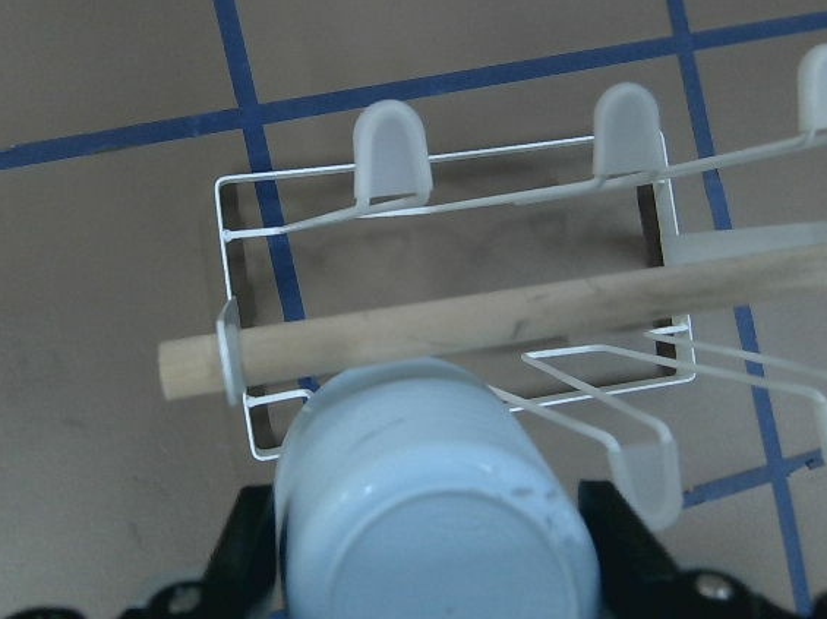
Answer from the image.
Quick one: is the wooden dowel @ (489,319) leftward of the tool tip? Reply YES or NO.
NO.

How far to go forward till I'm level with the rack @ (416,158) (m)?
About 0.028 m.

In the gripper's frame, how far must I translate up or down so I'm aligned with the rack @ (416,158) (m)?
0.084 m up.

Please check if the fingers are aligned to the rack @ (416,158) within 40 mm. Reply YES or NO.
NO.

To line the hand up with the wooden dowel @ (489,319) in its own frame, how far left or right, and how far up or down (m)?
0.016 m right and 0.045 m up.

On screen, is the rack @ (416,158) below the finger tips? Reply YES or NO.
NO.

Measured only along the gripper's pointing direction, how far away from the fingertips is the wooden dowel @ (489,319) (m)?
About 0.008 m.

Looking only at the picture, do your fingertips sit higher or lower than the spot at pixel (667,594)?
Higher.

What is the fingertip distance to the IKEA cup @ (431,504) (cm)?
About 3.4 cm.

